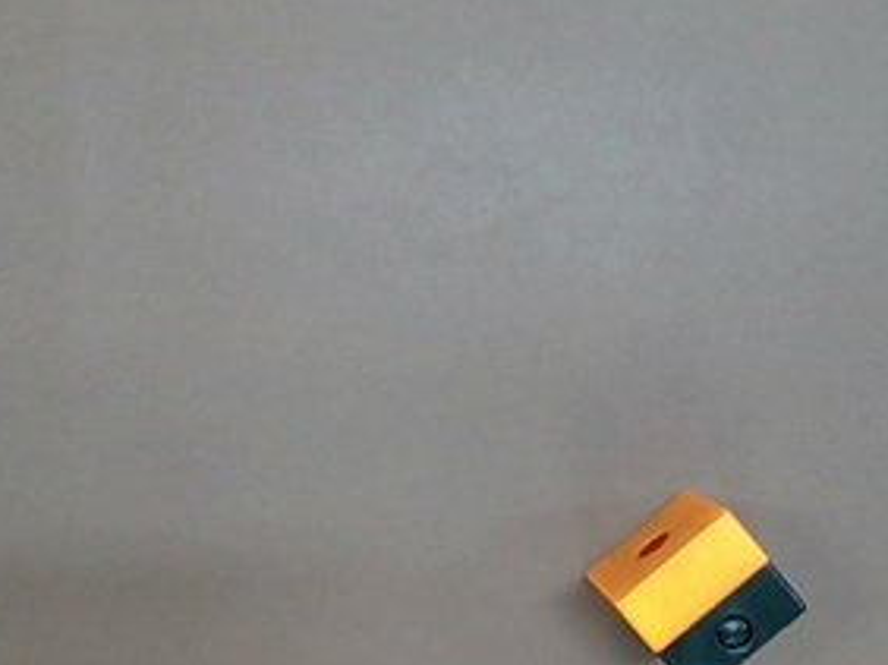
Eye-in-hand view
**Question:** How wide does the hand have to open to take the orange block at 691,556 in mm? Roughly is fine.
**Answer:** about 70 mm

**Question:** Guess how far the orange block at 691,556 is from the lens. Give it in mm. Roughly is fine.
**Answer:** about 587 mm

